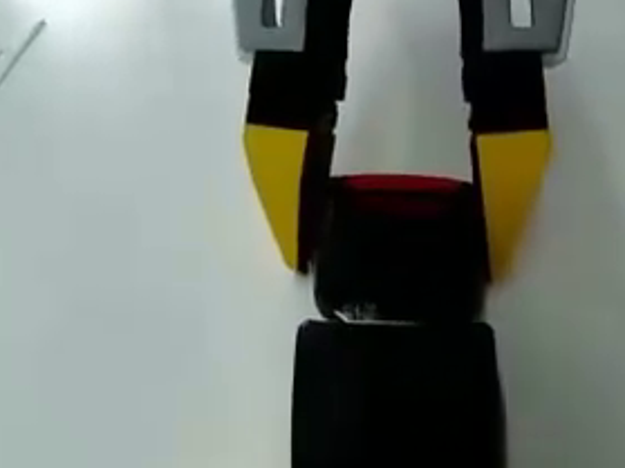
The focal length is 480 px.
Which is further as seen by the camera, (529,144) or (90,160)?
(90,160)

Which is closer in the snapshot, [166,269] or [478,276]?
[478,276]

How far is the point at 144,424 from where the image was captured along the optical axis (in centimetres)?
13.3

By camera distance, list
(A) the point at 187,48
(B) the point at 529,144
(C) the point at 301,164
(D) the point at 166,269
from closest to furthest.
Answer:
(B) the point at 529,144 → (C) the point at 301,164 → (D) the point at 166,269 → (A) the point at 187,48

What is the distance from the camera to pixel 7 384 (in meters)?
0.146

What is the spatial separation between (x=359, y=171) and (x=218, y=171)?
0.055 meters

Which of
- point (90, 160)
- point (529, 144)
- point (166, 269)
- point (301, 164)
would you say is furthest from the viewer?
point (90, 160)

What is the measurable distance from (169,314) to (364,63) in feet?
0.456

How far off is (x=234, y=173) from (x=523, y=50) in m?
0.113

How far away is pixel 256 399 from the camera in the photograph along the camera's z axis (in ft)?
0.436

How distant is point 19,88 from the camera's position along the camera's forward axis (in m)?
0.255

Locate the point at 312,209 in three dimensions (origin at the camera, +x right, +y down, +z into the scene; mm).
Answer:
(0, -8, 150)

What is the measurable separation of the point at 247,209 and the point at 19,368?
0.107 metres

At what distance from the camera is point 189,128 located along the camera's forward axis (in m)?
0.201

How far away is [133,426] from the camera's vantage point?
0.436 ft

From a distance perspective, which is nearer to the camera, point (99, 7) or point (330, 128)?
point (330, 128)

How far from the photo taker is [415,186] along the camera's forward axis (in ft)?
0.455

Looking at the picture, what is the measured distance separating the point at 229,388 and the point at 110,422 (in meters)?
0.043

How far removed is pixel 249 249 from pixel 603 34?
22.3cm

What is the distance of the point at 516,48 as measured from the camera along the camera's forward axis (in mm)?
115

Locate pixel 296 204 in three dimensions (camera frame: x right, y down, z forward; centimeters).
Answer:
(-0.5, -0.9, 14.6)

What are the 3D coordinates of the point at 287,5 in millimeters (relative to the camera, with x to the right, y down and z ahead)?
(-9, -69, 133)

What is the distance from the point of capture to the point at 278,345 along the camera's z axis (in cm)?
14.1
